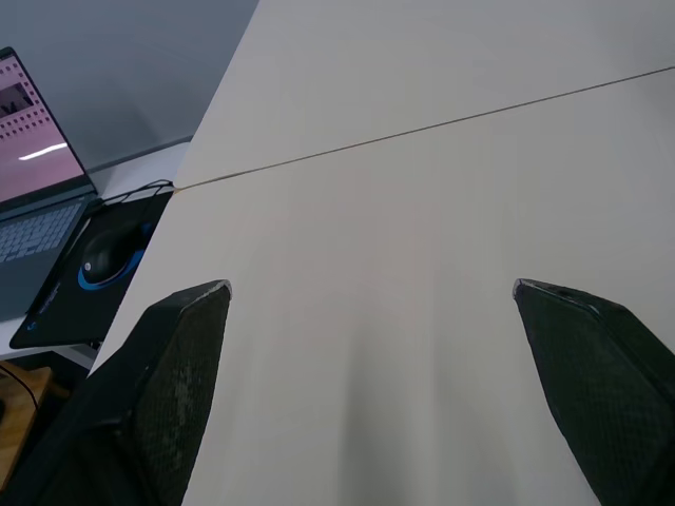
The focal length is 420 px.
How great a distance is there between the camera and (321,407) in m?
0.156

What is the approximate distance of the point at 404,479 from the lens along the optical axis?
0.133m

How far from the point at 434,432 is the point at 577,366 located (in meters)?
0.075

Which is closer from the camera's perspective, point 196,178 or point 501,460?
point 501,460

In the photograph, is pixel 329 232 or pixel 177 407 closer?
pixel 177 407

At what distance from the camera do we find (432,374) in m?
0.152

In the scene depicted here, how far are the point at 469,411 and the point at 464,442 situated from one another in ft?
0.033

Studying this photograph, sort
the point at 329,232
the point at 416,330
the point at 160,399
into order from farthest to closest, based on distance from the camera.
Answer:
the point at 329,232 > the point at 416,330 > the point at 160,399

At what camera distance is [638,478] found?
2.42 inches

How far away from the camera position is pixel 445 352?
0.156m

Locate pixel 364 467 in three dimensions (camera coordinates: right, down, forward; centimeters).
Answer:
(0.8, 7.2, 13.9)

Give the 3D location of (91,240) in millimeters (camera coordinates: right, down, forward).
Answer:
(-329, -17, 539)

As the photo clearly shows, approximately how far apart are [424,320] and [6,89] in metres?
0.694

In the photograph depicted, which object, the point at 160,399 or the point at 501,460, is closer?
the point at 160,399

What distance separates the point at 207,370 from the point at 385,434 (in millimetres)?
85

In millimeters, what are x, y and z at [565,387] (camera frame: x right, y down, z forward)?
(44, 26, 80)

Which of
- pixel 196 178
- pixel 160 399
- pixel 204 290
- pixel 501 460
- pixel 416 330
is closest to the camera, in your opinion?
pixel 160 399

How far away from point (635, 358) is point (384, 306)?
11.9 centimetres

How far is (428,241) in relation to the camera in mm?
195

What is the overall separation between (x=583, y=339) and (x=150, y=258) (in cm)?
25.7

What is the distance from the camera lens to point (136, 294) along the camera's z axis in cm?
24.9

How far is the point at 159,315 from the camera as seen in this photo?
73mm

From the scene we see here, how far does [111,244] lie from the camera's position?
532mm
